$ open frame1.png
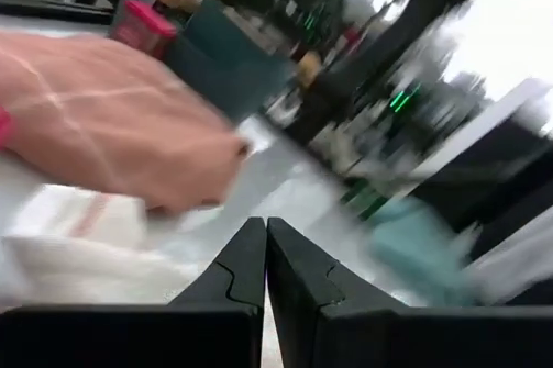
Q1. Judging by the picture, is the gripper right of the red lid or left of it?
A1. Right.

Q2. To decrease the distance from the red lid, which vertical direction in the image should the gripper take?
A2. Up.

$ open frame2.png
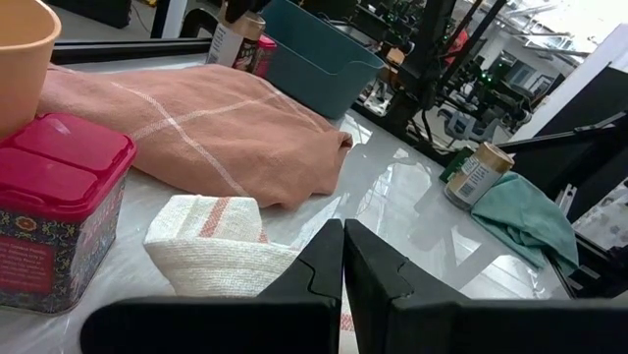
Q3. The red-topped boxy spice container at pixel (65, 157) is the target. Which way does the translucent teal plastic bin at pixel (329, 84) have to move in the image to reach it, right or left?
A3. Left.

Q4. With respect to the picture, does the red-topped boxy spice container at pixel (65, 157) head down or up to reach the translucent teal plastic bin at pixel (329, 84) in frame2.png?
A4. Up.

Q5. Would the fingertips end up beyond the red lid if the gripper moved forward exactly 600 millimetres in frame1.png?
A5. Yes.

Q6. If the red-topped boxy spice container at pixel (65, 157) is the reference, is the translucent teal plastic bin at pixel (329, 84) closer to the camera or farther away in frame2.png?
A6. Farther.

